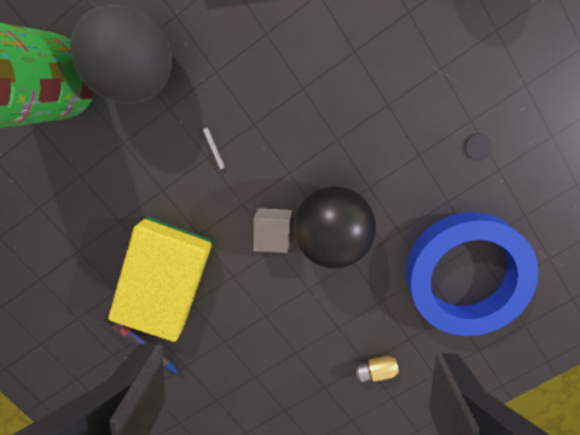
Operator: How far away does the can at pixel (1, 76) sit from the point where this was shot? Reply in plain English.
Robot: About 25.7 cm from the camera.
Operator: Which is the closer of the two, the plug at pixel (377, 369) or the ball at pixel (335, 227)? Reply in plain English.
Robot: The ball is closer.
Operator: What's the z-distance of the sponge at pixel (160, 278) from the camera? Reply in plain English.
Robot: 38.2 cm or so.
Operator: how far is the sponge at pixel (160, 278) from the plug at pixel (377, 369) in real life
Reply in plain English.
Robot: My estimate is 21.6 cm.
Operator: Q: distance between point (570, 181) and the can at pixel (1, 76)? Reply in plain English.
Robot: Best guess: 42.1 cm.
Operator: Of the two, the block at pixel (272, 230) and point (419, 399), which one is farther back? Reply in plain English.
Robot: Point (419, 399), it's more distant.
